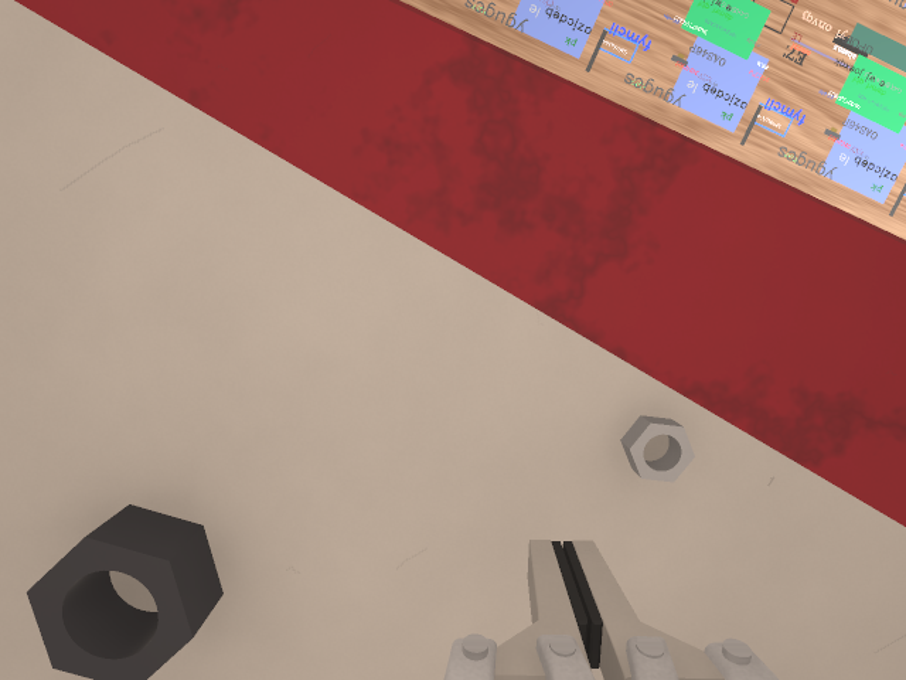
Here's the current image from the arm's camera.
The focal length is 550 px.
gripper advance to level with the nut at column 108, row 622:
16 mm.
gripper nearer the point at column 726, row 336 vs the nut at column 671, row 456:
The nut at column 671, row 456.
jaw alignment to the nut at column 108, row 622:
124 mm to the left, then 30 mm down.
